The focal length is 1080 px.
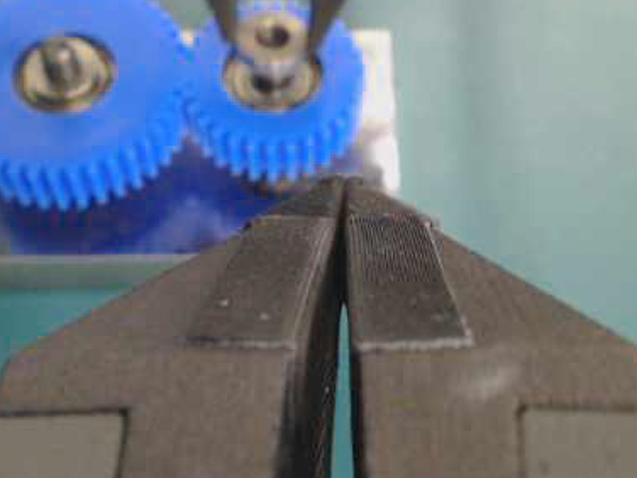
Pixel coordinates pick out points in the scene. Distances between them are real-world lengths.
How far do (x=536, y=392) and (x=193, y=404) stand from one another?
0.026 m

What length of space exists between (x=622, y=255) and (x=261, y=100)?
152mm

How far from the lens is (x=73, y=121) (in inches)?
14.29

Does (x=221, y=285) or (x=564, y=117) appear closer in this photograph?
(x=221, y=285)

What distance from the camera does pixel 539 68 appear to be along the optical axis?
454mm

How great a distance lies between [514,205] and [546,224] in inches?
0.57

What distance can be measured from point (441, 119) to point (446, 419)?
1.206 ft

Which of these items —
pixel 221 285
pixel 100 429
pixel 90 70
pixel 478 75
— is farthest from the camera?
pixel 478 75

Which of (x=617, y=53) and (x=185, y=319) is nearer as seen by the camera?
(x=185, y=319)

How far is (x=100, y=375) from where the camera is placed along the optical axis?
87mm

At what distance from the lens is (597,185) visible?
0.425 meters

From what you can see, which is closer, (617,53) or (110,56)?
(110,56)

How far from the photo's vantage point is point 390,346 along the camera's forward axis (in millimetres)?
89

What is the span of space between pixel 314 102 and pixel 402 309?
273 mm

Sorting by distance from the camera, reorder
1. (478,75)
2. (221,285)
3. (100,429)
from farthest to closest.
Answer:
(478,75), (221,285), (100,429)

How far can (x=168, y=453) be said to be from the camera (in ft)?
0.260

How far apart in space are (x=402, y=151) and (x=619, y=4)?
129mm

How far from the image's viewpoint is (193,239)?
0.396 metres

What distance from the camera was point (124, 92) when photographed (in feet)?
1.211

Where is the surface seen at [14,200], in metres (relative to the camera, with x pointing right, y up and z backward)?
(-0.112, 0.014, -0.403)

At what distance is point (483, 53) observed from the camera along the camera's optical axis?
18.02 inches

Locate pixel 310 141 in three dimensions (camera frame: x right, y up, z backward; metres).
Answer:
(-0.003, 0.032, -0.359)

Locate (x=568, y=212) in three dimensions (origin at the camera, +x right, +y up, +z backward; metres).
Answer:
(0.098, 0.010, -0.419)
